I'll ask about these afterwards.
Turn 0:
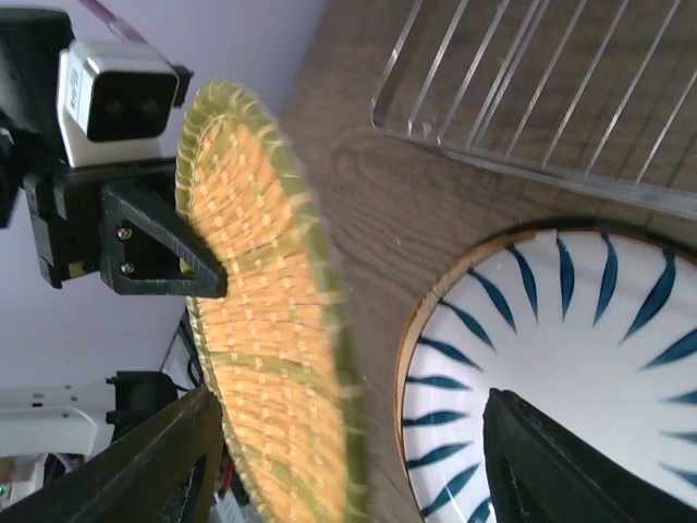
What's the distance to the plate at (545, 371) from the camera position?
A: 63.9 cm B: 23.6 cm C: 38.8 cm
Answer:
B: 23.6 cm
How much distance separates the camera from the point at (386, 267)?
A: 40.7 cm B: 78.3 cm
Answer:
A: 40.7 cm
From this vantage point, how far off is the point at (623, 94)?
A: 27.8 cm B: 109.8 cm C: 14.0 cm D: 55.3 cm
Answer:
A: 27.8 cm
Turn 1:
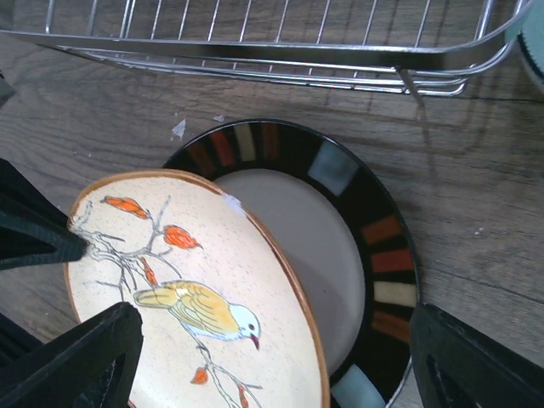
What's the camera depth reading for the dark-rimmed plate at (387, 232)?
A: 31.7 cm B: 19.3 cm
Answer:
B: 19.3 cm
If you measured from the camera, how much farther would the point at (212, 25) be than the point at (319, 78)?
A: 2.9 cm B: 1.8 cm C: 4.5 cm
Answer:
C: 4.5 cm
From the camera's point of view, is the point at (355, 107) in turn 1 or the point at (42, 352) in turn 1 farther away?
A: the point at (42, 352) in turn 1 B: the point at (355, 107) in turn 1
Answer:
B: the point at (355, 107) in turn 1
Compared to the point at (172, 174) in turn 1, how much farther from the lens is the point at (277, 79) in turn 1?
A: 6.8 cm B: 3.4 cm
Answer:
A: 6.8 cm
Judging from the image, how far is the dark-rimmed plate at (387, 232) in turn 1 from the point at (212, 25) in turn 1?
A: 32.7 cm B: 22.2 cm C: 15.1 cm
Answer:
B: 22.2 cm
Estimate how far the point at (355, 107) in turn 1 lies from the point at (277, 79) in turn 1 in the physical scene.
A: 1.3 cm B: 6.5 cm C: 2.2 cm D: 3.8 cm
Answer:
B: 6.5 cm
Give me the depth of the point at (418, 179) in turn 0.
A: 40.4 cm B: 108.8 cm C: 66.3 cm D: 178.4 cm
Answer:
A: 40.4 cm
